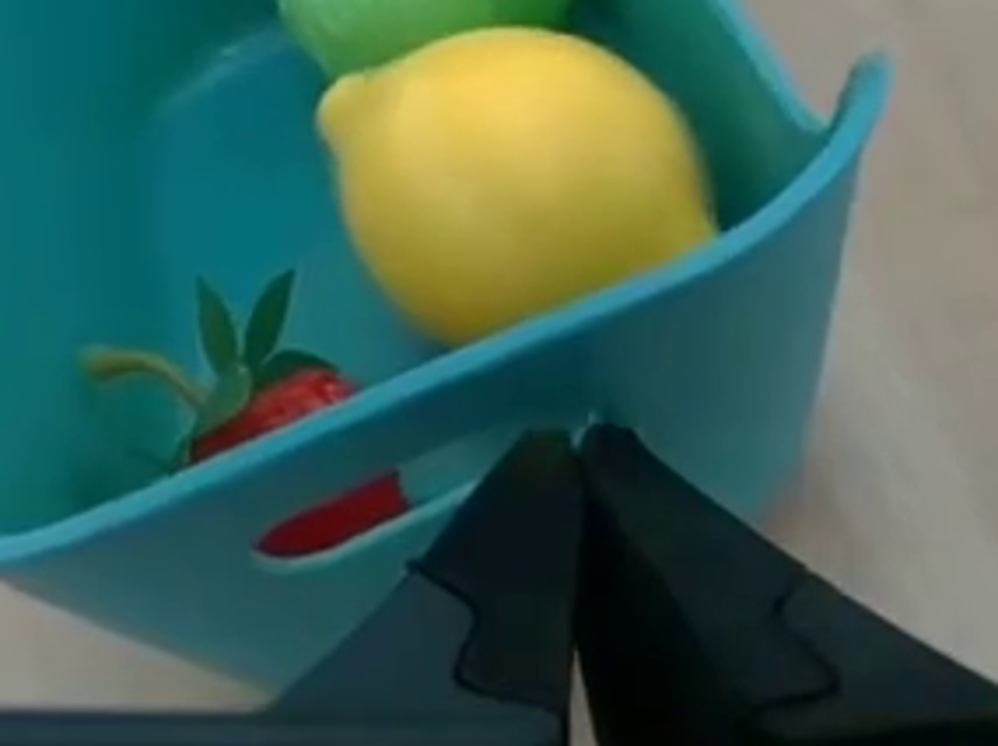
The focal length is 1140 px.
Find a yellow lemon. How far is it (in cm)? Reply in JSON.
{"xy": [513, 148], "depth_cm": 14.0}
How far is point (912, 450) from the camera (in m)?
0.14
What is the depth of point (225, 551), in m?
0.11
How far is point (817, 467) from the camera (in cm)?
14.6
